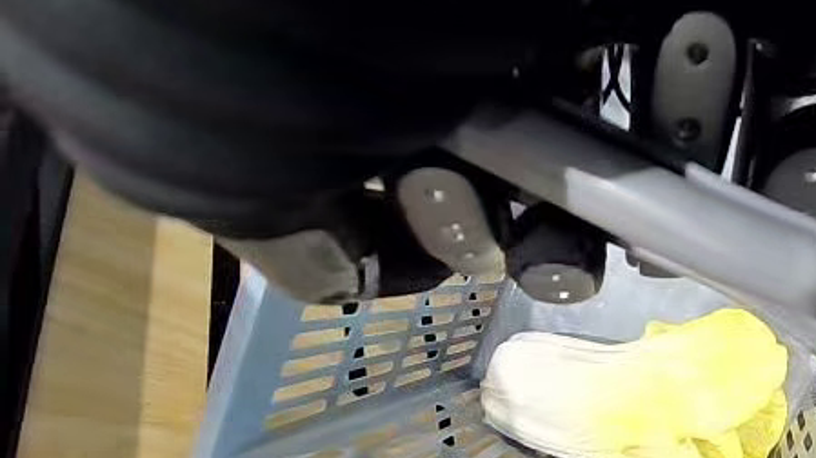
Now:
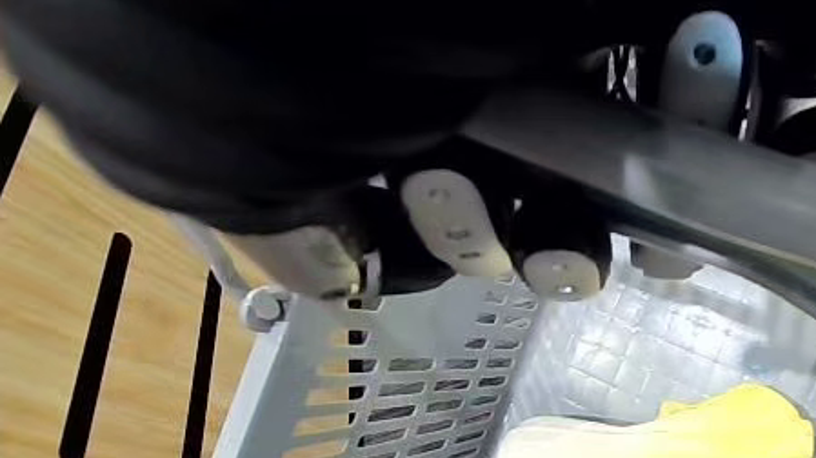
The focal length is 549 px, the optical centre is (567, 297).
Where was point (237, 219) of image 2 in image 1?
on the gripper
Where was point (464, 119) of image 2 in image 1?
on the gripper
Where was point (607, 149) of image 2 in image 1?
moved
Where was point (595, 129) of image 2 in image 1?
moved
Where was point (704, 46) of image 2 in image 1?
on the gripper
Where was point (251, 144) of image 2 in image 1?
on the gripper
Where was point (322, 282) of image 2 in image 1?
on the gripper
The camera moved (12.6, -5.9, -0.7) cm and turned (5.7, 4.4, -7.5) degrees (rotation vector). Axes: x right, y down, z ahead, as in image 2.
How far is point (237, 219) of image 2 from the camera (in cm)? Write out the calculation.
In image 1: it moves with the camera, so can't triangulate
Depth ≈ 7.1 cm
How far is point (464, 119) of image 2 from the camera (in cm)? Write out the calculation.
In image 1: it moves with the camera, so can't triangulate
Depth ≈ 6.9 cm
